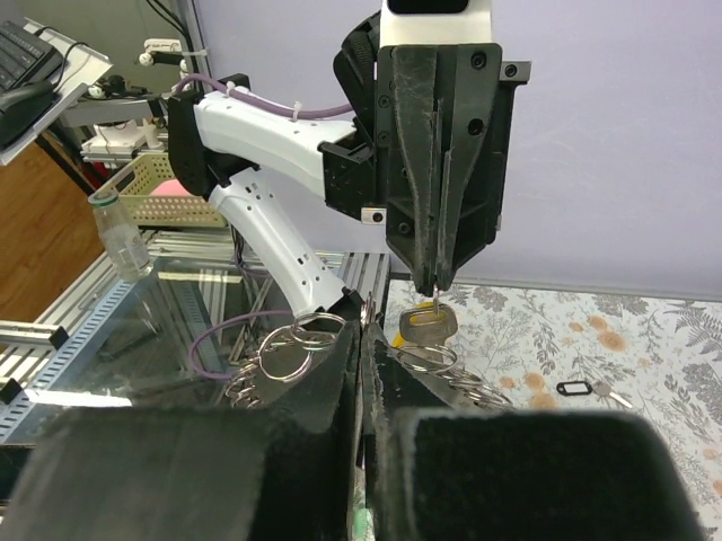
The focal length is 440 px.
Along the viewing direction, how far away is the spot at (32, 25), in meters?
approximately 0.70 m
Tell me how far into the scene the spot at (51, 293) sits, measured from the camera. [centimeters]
approximately 191 cm
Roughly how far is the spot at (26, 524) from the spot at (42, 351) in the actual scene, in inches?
approximately 33 in
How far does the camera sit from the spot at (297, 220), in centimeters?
approximately 85 cm
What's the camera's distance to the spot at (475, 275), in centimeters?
approximately 86 cm
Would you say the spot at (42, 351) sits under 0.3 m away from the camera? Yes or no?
no
